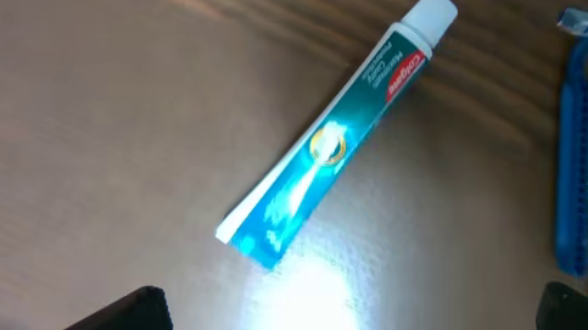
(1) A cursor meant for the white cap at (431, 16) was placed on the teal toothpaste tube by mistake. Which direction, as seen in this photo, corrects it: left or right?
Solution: Right
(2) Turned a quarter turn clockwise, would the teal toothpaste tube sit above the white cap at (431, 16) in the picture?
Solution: Yes
